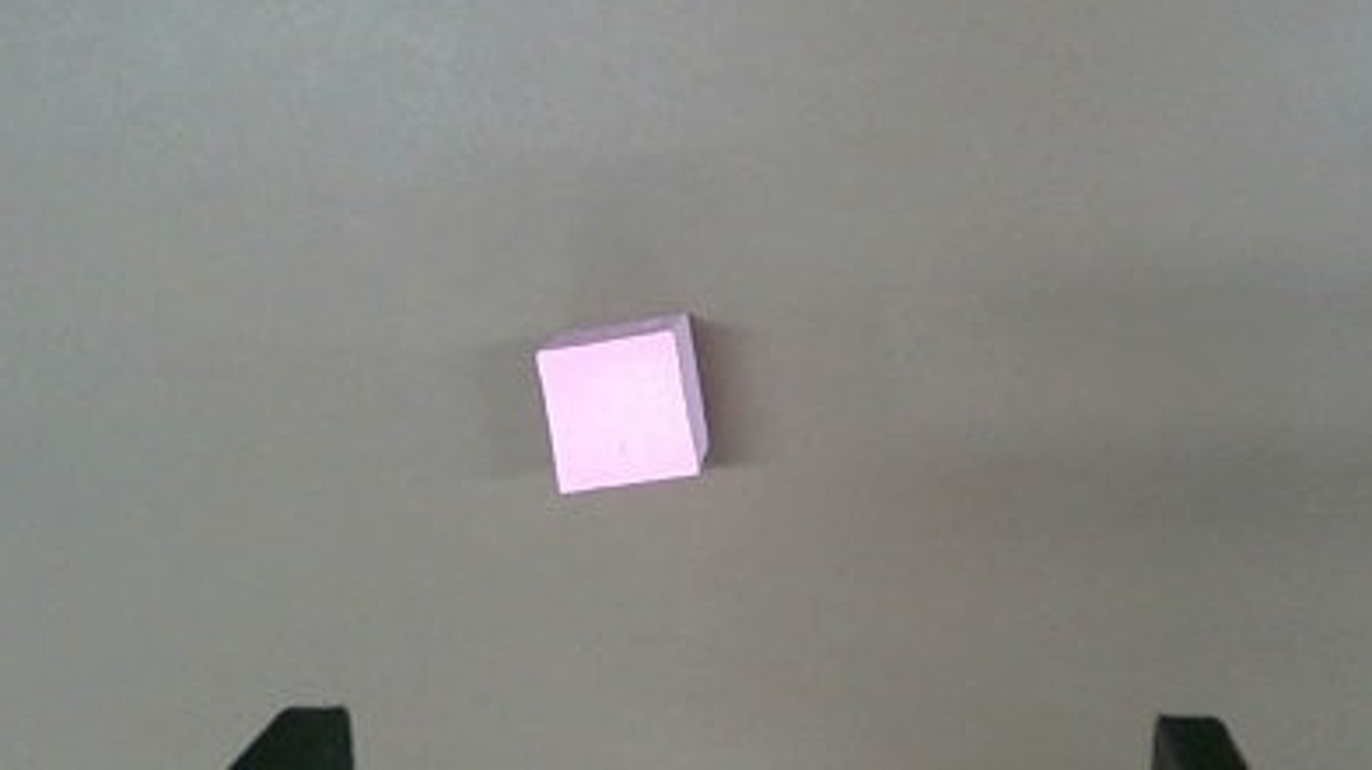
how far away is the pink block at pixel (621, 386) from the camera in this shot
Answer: Roughly 0.570 metres from the viewpoint.
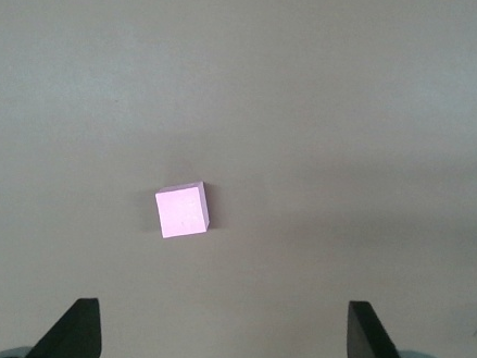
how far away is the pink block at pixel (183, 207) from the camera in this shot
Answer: Roughly 0.568 metres from the viewpoint.
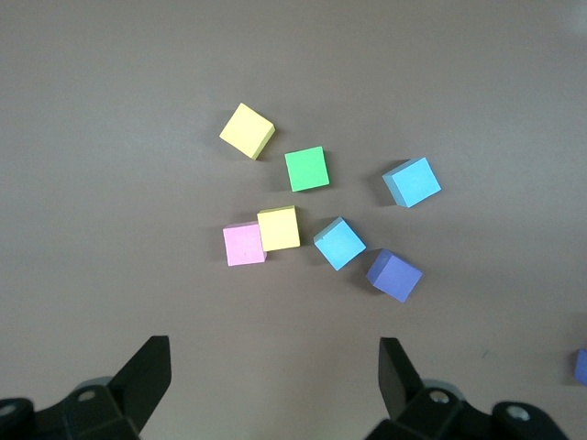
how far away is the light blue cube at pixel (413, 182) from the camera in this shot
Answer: Roughly 0.564 metres from the viewpoint.
